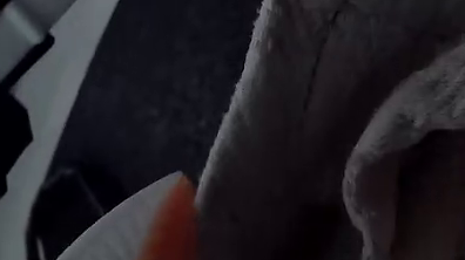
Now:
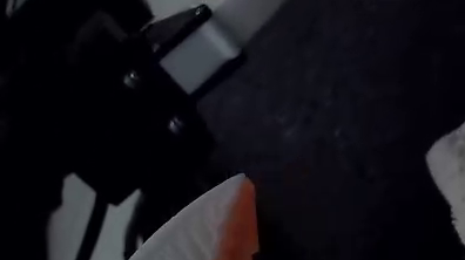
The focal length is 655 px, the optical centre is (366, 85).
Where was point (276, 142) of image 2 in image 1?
[148, 138]
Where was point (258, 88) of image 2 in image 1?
[134, 81]
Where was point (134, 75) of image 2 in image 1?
out of view
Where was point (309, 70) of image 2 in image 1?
[179, 60]
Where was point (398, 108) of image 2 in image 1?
hidden
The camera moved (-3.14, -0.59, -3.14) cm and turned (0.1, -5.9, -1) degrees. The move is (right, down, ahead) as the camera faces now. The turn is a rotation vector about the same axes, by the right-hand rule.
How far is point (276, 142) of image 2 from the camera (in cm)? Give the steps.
In image 1: (148, 138)
Lens distortion: too large to triangulate
Estimated depth ≈ 37.8 cm
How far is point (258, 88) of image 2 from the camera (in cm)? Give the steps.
In image 1: (134, 81)
Lens distortion: too large to triangulate
Estimated depth ≈ 40.7 cm
